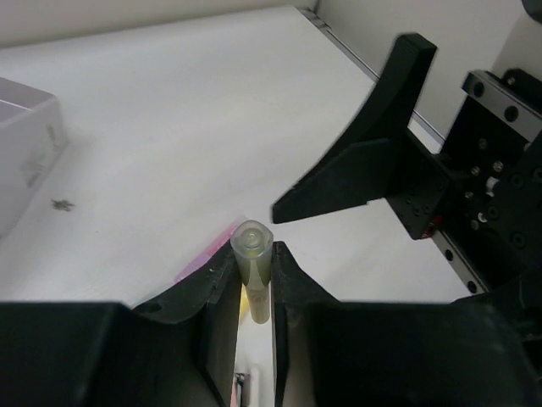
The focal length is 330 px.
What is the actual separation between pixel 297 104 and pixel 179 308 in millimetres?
543

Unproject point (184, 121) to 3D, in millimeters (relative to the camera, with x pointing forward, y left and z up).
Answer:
(474, 120, 124)

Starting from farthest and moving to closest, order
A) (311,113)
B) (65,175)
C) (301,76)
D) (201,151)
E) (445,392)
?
(301,76)
(311,113)
(201,151)
(65,175)
(445,392)

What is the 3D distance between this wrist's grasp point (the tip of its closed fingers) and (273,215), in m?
0.048

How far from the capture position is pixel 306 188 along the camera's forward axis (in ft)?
0.613

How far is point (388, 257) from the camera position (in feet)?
1.523

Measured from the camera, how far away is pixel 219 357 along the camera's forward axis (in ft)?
0.283

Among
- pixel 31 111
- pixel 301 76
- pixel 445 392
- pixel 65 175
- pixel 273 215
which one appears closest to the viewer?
pixel 445 392

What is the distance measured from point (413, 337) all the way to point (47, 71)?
1.817 feet

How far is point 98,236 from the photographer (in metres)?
0.357

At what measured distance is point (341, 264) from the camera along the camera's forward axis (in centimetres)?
43.5

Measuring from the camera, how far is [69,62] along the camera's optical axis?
0.463 metres

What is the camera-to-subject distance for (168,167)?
0.428 meters

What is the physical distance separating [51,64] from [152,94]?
0.138 m

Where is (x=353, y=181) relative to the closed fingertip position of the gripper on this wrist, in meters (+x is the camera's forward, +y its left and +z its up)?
(0.043, -0.055, 0.033)

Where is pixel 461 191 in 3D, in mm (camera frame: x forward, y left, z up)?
(167, -99, 9)

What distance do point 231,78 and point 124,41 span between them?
176 mm

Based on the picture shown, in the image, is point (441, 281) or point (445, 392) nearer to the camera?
point (445, 392)

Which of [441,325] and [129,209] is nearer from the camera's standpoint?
[441,325]

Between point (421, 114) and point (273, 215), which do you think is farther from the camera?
point (421, 114)

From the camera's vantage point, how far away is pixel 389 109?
164 mm

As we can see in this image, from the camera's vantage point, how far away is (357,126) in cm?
17.6

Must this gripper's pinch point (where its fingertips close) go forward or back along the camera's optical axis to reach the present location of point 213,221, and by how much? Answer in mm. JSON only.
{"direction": "forward", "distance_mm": 259}

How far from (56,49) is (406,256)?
582 mm

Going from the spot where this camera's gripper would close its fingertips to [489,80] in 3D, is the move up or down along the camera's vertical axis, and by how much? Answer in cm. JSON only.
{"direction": "up", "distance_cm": 7.2}

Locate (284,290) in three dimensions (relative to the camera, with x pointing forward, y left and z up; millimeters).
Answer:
(88, -5, -22)

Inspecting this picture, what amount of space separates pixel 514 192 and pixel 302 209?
10.3 centimetres
